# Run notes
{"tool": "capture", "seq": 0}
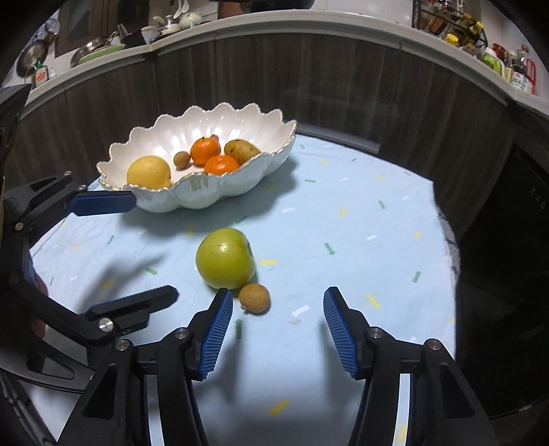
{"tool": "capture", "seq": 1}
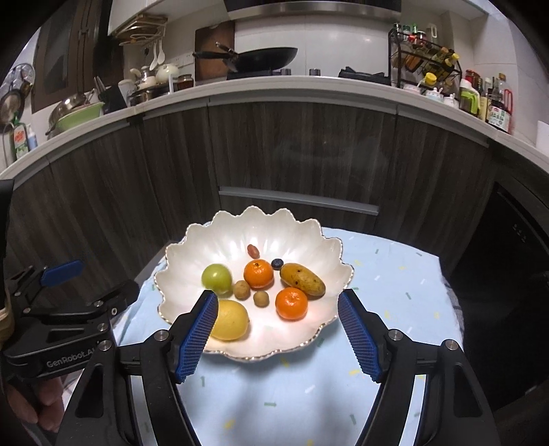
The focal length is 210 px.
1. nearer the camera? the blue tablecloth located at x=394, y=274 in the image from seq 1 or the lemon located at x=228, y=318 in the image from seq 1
lemon
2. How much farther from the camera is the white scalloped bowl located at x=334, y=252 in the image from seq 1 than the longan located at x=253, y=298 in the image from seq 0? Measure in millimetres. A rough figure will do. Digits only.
175
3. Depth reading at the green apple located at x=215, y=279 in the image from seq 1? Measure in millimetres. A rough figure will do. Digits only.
296
